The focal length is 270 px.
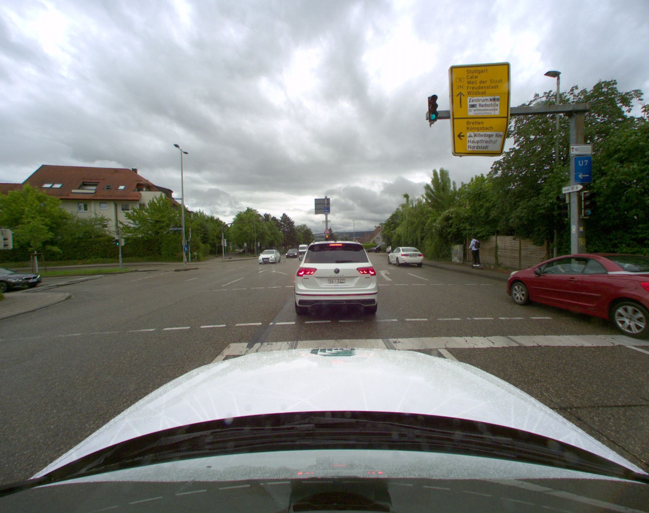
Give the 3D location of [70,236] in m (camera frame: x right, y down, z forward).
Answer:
(-30.16, -2.38, 33.10)

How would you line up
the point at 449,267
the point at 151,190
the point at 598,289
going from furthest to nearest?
the point at 151,190 > the point at 449,267 > the point at 598,289

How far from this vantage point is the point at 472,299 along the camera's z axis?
25.1ft

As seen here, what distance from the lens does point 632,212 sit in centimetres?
800

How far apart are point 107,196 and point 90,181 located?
544 centimetres

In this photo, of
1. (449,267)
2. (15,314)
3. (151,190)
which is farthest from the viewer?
(151,190)

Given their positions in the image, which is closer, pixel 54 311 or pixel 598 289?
pixel 598 289

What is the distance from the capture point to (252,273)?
1707cm

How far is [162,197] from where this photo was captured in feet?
118

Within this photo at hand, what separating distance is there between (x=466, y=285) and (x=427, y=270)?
652 cm

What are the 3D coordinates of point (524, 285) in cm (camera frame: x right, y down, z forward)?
(512, 72, 696)

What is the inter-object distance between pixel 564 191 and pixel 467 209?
10266mm

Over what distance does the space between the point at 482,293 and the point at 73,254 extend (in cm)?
4297

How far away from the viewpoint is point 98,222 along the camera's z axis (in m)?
39.2

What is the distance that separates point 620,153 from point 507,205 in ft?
16.7

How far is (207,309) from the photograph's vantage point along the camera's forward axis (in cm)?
727

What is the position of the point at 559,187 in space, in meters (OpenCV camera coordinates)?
(9.09, -2.65, 10.33)

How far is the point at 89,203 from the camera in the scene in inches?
1531

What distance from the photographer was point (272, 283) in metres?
11.9

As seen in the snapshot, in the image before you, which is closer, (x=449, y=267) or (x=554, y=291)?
(x=554, y=291)

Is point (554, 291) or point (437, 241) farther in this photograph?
point (437, 241)

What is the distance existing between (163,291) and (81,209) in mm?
39275

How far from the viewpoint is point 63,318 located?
7.08m
